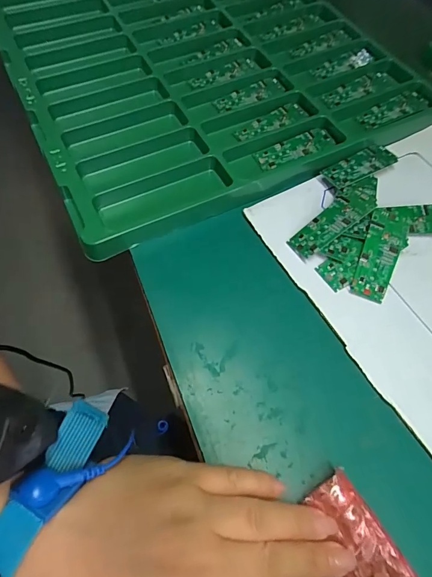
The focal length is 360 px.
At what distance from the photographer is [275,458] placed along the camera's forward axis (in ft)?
0.73

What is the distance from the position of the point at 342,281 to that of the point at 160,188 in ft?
0.55

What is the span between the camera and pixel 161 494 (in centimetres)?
17.6

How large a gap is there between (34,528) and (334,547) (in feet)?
0.48

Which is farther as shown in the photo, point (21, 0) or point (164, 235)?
point (21, 0)

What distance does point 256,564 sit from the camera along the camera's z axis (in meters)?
0.17

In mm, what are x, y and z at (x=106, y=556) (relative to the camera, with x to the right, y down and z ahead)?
(-48, 117, 159)

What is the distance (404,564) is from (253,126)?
13.41 inches

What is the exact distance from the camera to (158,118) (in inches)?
13.93

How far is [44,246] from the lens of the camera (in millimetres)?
1267

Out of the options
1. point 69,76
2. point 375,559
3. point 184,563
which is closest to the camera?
point 184,563

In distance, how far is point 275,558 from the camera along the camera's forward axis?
0.18 m

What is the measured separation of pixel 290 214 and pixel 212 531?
0.750 ft

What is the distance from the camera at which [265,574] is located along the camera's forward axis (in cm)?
17.2

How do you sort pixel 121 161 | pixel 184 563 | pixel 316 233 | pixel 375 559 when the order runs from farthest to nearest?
pixel 121 161 → pixel 316 233 → pixel 375 559 → pixel 184 563

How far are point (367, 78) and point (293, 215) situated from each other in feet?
0.65

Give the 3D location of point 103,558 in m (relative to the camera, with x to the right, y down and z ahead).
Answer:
(-0.049, 0.117, 0.158)

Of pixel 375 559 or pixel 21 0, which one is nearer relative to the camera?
pixel 375 559

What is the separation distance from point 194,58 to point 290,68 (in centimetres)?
10.5

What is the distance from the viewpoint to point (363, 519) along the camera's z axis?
19.3 centimetres

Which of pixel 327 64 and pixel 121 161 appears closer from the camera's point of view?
pixel 121 161

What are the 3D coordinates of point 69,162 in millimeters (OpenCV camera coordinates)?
(-123, -106, 306)

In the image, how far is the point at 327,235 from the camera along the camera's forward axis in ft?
0.93
